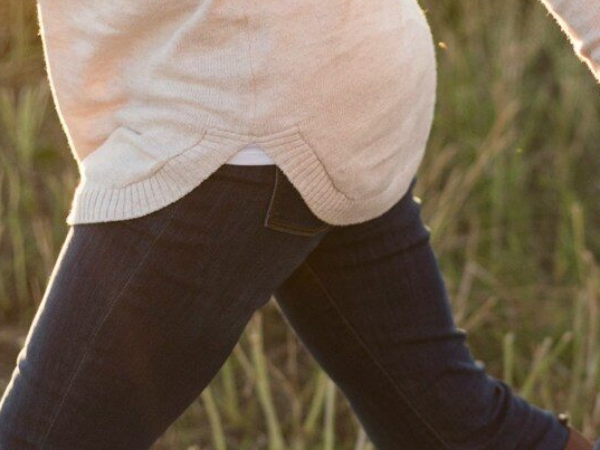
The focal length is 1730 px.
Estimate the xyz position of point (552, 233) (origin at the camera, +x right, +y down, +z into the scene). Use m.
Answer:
(0.52, 0.02, 3.52)

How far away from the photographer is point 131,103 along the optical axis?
1636 mm

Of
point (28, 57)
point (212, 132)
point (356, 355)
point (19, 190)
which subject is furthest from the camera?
point (28, 57)

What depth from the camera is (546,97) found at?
153 inches

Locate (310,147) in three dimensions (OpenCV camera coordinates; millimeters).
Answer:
(10, -71, 1617)

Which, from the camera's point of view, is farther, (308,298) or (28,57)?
(28,57)

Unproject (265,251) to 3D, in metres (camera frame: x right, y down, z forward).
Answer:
(-0.03, 0.03, 1.65)

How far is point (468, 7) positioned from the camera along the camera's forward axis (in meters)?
4.10

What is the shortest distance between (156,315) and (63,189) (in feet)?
5.62

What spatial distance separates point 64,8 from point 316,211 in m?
0.30

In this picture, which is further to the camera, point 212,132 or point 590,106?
point 590,106

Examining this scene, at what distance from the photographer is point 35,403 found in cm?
164

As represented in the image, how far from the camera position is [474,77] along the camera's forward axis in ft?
12.5

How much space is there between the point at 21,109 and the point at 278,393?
91 cm

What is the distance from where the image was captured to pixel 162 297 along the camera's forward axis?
162 centimetres

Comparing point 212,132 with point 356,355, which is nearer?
point 212,132

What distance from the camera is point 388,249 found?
72.0 inches

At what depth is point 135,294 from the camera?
63.3 inches

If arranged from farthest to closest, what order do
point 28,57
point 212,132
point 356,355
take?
point 28,57, point 356,355, point 212,132

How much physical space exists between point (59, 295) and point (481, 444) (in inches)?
21.9

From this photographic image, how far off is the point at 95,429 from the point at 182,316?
0.44 feet

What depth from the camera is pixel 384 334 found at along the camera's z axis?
1.87 meters

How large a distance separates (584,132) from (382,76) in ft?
6.97
